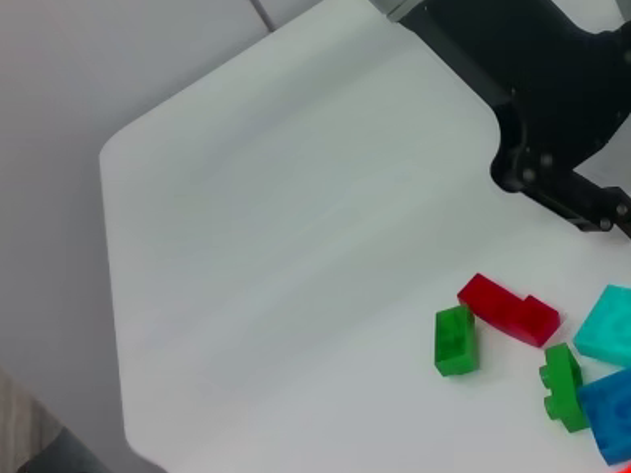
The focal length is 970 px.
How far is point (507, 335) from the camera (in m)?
0.431
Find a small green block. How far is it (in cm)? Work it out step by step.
Position in the image: (456, 353)
Endpoints: (435, 342), (475, 339)
Apparent size = √((475 - 435)² + (342 - 339)²) = 40 px
Physical size ≈ 1.8 cm
Depth = focal length × physical size / apparent size = 970 × 1.8 / 40 = 43.6 cm
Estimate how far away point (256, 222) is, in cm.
60.8
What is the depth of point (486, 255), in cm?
47.9
